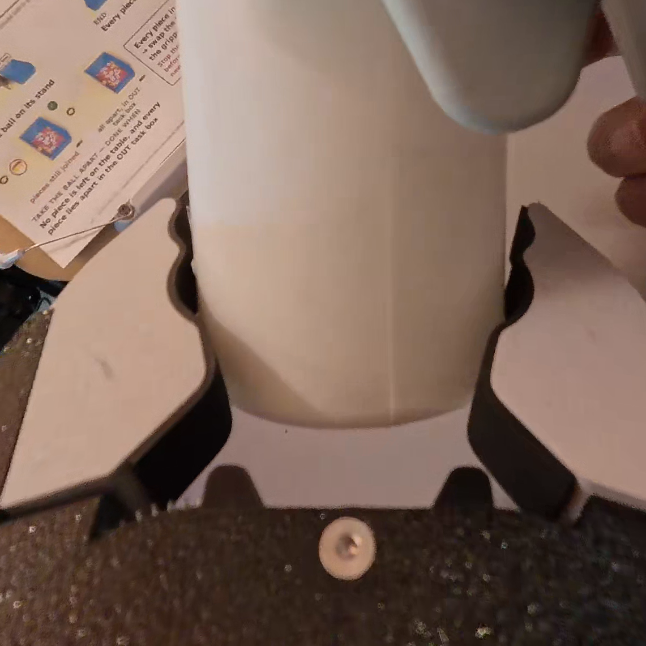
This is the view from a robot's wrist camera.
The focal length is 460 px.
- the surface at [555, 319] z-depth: 82 mm
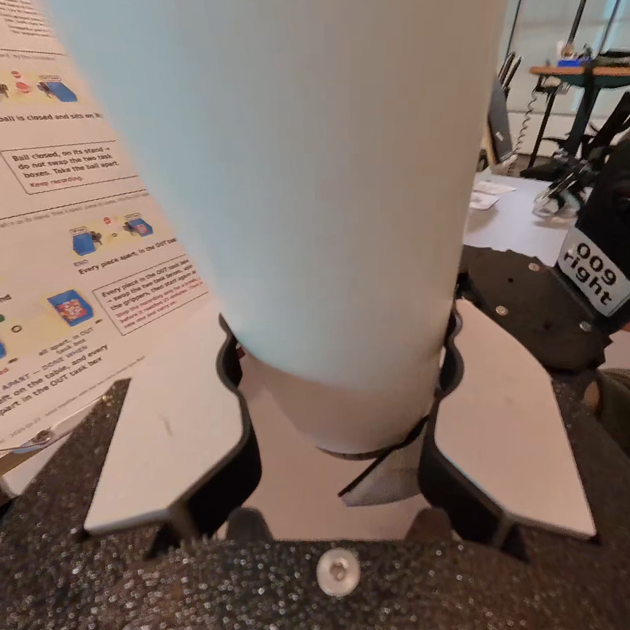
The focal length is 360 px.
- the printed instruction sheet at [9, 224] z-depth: 297 mm
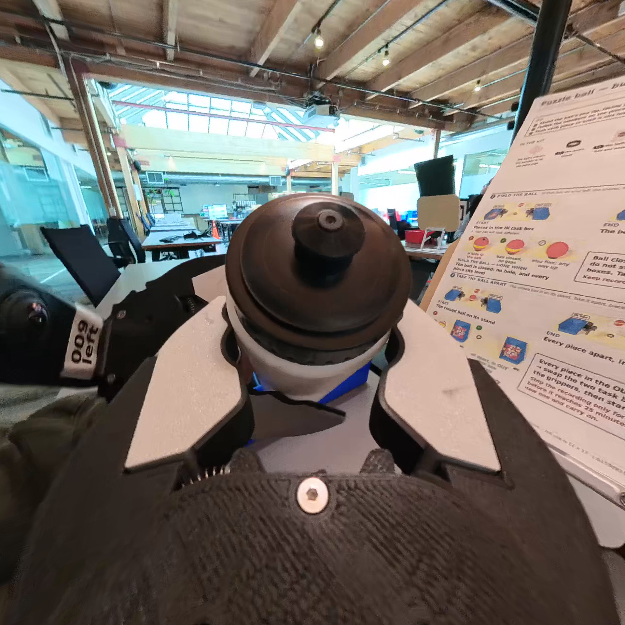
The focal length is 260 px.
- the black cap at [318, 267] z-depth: 78 mm
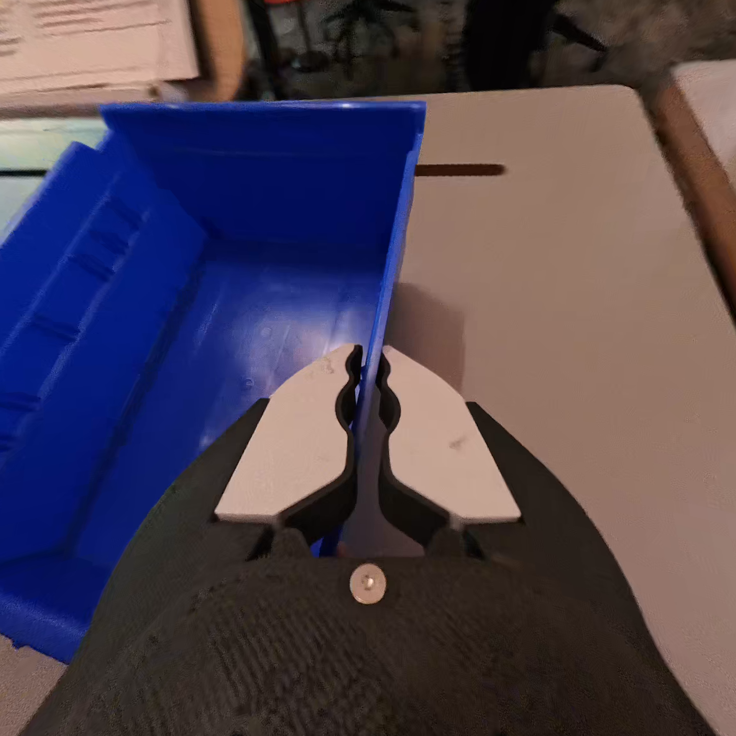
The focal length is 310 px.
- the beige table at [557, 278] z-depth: 261 mm
